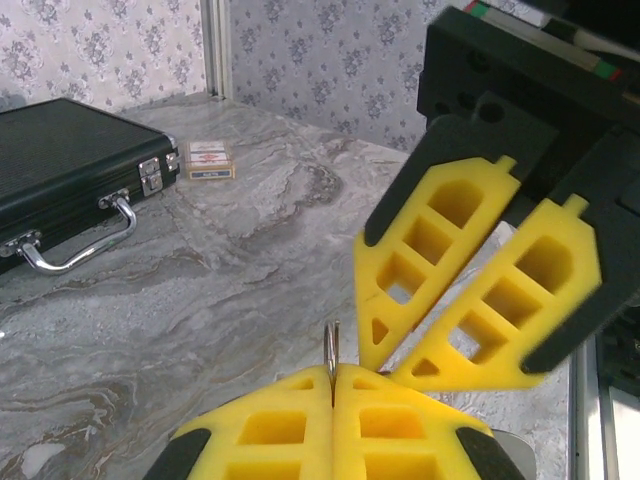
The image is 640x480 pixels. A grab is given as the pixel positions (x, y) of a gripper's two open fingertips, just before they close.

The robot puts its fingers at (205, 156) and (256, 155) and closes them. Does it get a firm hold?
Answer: No

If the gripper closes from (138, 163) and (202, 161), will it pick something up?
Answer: No

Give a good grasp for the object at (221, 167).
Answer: [[179, 164], [239, 162]]

